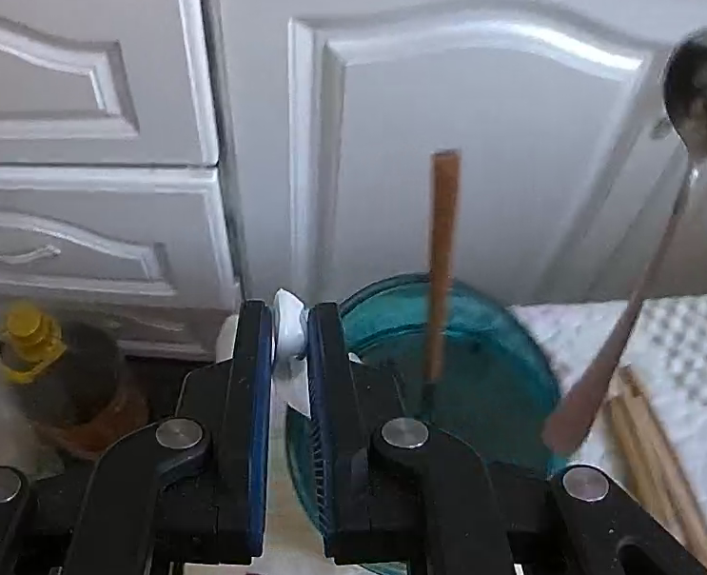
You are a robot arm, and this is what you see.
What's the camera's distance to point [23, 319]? 21.6 in.
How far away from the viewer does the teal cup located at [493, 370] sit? 10.5 in.
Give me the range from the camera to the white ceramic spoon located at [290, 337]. 5.0 in.
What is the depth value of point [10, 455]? 23.2 in.
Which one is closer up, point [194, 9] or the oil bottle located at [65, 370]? Point [194, 9].
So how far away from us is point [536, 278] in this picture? 27.4 in.
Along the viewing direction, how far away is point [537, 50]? 16.3 in.
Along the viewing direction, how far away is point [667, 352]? 15.6 in.
